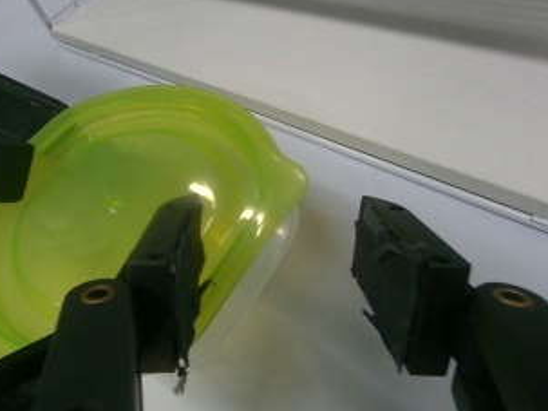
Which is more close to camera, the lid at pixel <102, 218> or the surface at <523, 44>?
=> the lid at pixel <102, 218>
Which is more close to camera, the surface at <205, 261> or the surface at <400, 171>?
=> the surface at <205, 261>
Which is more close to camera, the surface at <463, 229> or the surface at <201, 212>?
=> the surface at <201, 212>
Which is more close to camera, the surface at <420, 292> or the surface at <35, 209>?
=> the surface at <420, 292>
